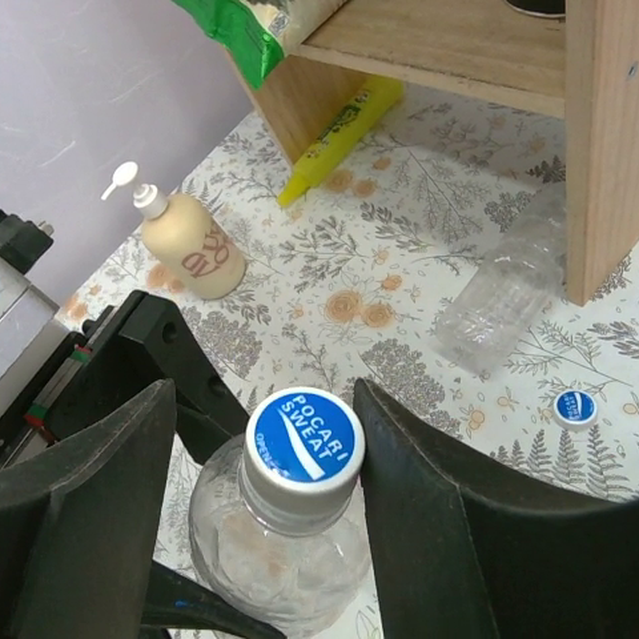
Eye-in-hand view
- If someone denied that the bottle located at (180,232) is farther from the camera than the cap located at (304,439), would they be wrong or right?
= wrong
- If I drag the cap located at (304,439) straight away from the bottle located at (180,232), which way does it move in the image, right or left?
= right
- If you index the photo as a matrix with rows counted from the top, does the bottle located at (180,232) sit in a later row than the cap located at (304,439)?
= no
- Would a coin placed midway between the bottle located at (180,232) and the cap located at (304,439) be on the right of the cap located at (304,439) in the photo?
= no
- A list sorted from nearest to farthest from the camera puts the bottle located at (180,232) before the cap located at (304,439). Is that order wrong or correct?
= wrong
